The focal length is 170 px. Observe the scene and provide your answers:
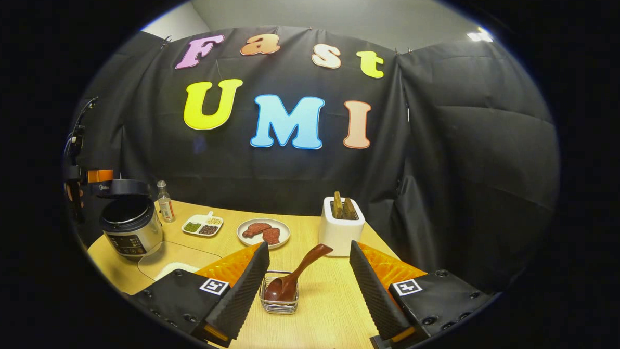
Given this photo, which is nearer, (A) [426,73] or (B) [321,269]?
(B) [321,269]

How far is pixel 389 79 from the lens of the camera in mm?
847

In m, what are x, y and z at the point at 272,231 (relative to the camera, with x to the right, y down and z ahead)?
(-0.143, 0.244, 0.592)

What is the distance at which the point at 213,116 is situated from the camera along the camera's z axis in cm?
70.1

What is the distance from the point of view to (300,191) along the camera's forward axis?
85.1 cm

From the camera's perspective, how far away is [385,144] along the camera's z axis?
0.875 meters

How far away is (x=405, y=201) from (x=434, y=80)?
84.8 centimetres

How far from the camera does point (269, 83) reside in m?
0.734

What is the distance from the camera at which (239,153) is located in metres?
0.772

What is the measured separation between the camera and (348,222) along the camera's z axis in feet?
1.464

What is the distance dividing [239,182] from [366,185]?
0.684 meters

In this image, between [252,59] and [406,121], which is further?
[406,121]

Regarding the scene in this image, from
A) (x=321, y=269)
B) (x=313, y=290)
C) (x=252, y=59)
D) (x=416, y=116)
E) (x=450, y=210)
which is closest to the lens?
(x=313, y=290)

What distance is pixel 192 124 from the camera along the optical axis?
677 mm

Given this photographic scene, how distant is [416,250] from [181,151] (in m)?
1.425

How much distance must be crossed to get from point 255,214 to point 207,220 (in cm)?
23.5

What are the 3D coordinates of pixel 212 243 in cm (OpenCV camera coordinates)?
(-34.3, 27.5, 46.6)

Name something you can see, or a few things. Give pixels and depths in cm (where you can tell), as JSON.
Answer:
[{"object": "rice cooker", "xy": [128, 228]}, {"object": "wire chopstick holder", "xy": [279, 306]}, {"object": "counter", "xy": [331, 307]}, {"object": "wooden spoon", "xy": [294, 275], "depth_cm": 25.7}]
